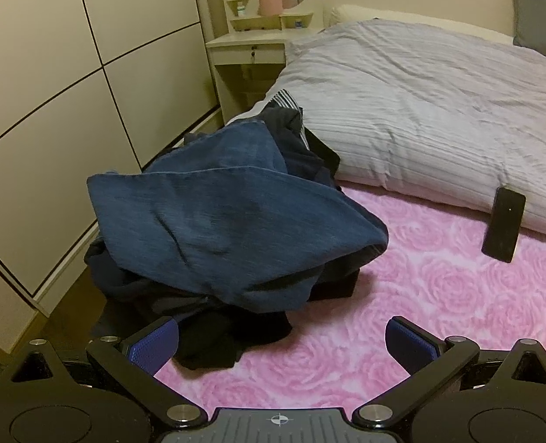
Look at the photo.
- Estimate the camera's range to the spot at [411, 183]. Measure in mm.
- 732 mm.
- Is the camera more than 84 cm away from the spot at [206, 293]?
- Nope.
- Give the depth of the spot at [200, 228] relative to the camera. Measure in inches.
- 17.1 in.
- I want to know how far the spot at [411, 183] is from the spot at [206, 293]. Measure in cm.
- 55.4 cm.
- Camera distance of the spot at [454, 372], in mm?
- 65 mm.
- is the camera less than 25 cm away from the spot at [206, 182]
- Nope.
